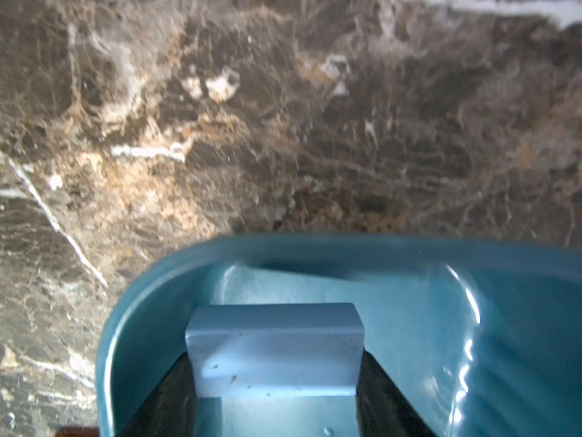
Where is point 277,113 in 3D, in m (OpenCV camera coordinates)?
(-0.007, -0.047, 0.120)

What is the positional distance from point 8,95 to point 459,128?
23.3cm

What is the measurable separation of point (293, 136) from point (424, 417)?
6.14 inches

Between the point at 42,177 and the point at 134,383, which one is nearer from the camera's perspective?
the point at 134,383

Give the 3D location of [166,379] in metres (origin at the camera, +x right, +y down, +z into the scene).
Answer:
(-0.040, 0.048, 0.074)

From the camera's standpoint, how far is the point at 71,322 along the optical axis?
143mm

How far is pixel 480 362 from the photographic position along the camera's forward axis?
0.12 metres

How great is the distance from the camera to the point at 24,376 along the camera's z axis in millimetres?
152

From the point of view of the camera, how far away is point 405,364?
0.13 m

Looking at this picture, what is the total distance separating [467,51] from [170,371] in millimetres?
166

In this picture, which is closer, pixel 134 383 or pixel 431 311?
pixel 134 383

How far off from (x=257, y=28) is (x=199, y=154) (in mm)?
61

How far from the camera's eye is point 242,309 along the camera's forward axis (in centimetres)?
8.6

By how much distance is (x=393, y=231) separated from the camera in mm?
126

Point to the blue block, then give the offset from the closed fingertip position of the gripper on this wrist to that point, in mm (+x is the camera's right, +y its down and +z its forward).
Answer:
(273, 348), offset (1, -12, -11)

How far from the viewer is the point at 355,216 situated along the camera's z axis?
0.412 ft

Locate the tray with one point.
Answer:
(303, 245)

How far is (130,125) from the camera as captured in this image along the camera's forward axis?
12.4 cm
